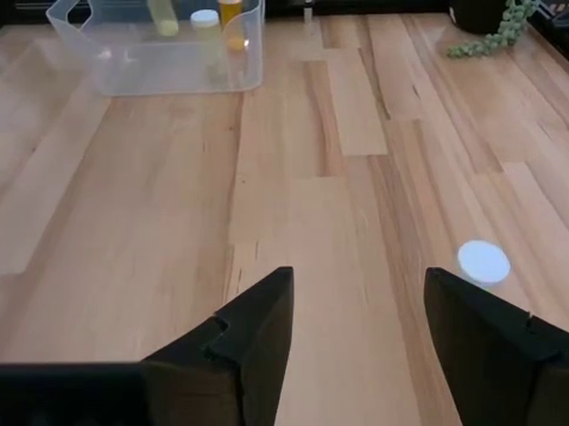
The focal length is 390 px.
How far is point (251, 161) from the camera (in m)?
0.337
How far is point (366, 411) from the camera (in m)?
0.207
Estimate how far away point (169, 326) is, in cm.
23.7
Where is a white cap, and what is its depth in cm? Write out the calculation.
Location: (481, 259)
Endpoints: (473, 241), (494, 284)
Size in pixels = sqrt((494 - 473)**2 + (284 - 241)**2) = 48 px
True size ~ 2.5 cm
Depth = focal length * true size / size in pixels = 390 * 2.5 / 48 = 20.3 cm
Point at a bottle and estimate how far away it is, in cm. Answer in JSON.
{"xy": [168, 31], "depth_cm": 49.4}
